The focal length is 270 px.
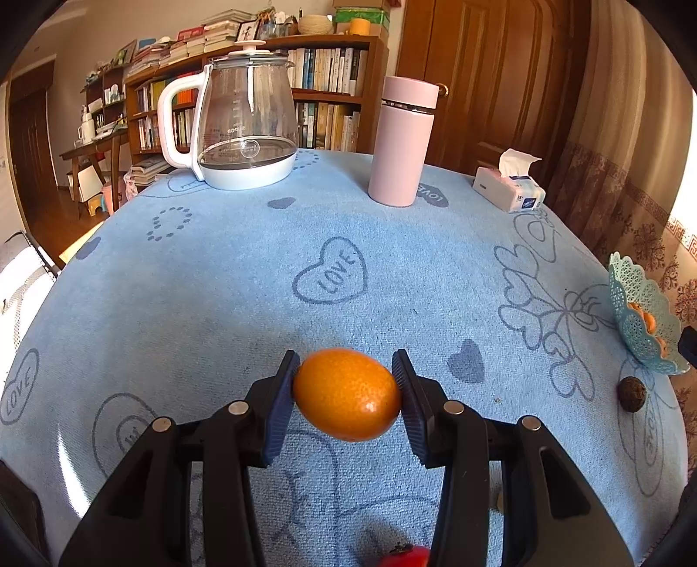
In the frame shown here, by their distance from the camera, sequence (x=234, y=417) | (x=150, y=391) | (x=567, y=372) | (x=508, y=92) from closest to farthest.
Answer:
(x=234, y=417) < (x=150, y=391) < (x=567, y=372) < (x=508, y=92)

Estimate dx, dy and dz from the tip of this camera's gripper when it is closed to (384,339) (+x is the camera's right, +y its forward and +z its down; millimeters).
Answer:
(26, 45, 0)

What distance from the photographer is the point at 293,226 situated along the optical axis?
25.4 cm

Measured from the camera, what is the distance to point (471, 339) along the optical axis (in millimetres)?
182

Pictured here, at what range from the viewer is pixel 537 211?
0.404m

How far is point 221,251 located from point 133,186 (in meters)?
1.910

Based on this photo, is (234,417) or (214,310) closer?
(234,417)

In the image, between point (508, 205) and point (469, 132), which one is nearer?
point (508, 205)

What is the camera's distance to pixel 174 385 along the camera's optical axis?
5.02 inches

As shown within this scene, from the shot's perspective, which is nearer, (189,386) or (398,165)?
(189,386)

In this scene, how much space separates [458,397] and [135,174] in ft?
6.739

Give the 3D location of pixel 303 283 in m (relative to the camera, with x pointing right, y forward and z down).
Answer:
(-0.032, 0.203, -0.003)

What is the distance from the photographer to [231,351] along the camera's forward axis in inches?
5.99

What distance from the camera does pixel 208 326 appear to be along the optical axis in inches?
6.37

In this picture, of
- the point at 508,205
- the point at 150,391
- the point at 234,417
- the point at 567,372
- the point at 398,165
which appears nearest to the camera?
the point at 234,417

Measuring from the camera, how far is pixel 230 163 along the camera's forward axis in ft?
0.937

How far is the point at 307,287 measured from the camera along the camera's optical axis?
200 millimetres

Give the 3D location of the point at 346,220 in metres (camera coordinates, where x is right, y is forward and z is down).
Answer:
(0.001, 0.274, -0.070)

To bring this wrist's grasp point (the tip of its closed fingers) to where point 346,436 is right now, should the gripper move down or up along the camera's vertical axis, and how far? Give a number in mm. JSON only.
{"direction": "down", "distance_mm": 20}

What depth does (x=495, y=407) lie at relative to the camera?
0.465 ft

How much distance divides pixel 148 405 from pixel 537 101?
4.659 feet

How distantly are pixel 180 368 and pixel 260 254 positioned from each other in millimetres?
117

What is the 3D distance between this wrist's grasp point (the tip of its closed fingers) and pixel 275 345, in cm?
5.3

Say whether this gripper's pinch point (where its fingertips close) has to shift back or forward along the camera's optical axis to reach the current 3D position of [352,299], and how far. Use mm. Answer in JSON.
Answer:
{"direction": "forward", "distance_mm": 67}

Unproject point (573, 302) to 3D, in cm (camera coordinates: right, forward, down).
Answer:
(26.6, 22.8, 1.7)

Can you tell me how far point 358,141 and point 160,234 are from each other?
0.928 metres

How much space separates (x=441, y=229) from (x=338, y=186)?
145mm
